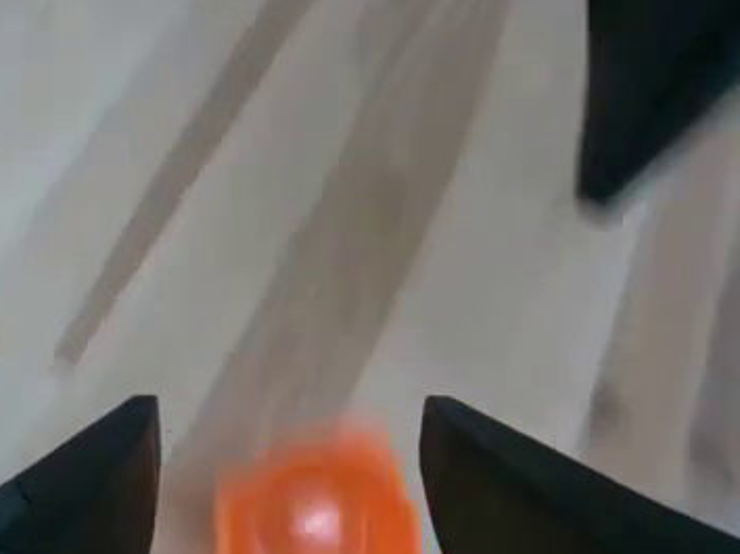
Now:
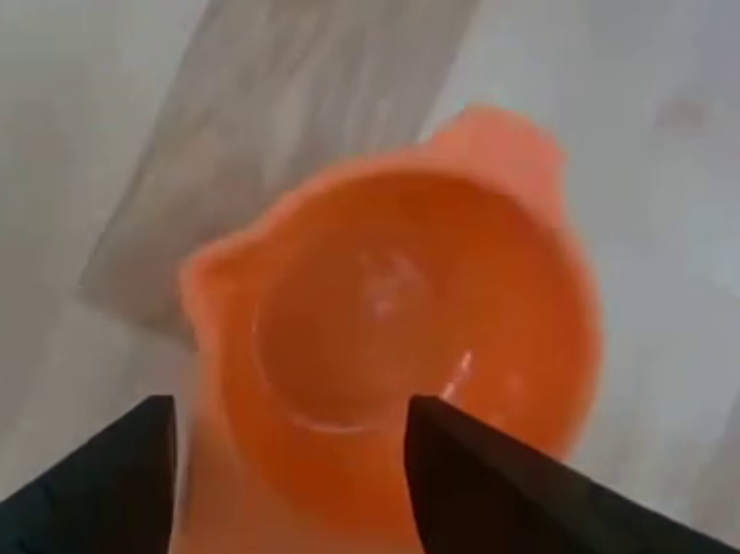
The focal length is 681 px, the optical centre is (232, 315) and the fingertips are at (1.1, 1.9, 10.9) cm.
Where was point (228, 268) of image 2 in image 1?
[239, 503]
